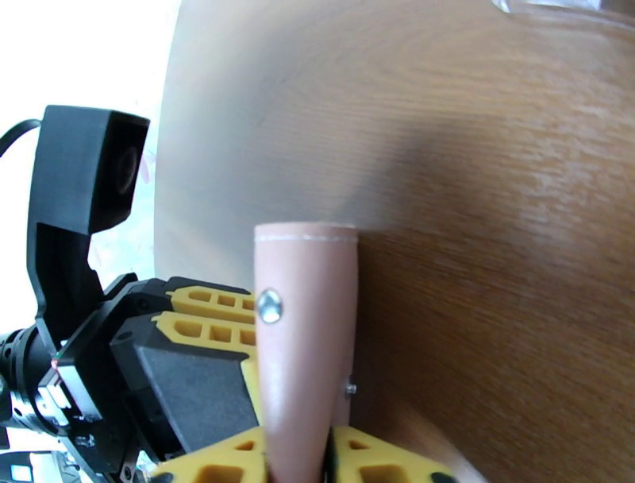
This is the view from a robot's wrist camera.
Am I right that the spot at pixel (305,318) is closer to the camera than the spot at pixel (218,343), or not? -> yes
